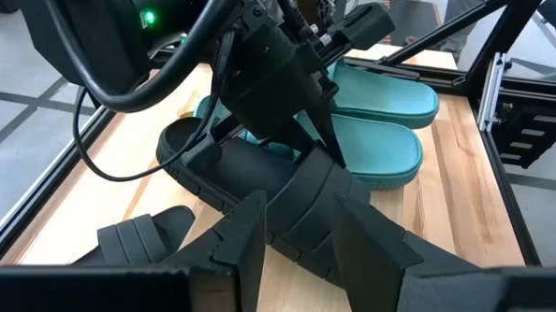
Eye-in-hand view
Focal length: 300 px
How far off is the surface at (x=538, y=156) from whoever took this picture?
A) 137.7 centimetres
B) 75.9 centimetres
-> B
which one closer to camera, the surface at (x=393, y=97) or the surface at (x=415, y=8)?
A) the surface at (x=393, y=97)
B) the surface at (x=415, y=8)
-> A
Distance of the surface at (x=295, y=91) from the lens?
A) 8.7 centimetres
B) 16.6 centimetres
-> B
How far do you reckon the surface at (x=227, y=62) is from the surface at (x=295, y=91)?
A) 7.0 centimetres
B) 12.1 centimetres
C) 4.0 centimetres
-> C
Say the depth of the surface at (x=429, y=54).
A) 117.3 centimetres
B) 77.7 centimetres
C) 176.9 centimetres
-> B
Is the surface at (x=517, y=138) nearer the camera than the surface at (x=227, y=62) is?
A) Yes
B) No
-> B
